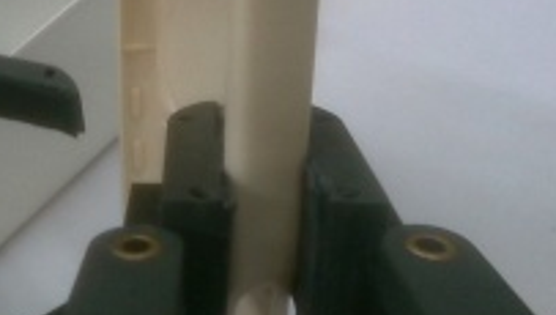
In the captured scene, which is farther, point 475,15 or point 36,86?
point 475,15

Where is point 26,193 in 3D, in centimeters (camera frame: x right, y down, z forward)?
(-15.0, 2.2, 33.9)

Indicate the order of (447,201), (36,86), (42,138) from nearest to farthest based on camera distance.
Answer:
(36,86), (447,201), (42,138)

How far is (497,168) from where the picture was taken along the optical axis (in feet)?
0.907

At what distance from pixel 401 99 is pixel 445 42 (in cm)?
4.7

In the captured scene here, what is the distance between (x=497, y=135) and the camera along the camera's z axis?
287 millimetres

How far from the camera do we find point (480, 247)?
0.256 m

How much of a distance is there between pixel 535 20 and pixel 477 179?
0.106 meters

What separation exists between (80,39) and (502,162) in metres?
0.224

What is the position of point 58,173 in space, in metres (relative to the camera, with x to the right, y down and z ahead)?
(-0.133, 0.010, 0.350)

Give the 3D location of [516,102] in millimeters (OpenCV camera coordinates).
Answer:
(110, -27, 297)

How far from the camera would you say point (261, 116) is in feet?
0.258

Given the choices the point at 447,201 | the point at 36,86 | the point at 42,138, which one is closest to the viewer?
the point at 36,86

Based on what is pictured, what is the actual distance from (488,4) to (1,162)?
28.8cm

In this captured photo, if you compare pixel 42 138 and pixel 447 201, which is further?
pixel 42 138

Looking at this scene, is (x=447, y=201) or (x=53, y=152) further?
(x=53, y=152)

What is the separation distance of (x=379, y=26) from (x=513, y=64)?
0.273 ft

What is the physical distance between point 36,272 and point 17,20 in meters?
0.173

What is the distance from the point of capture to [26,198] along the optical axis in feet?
1.118

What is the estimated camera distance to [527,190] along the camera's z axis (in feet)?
0.871

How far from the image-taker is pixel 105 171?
14.15 inches

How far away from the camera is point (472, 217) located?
0.265 metres

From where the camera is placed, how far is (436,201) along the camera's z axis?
27.6 centimetres
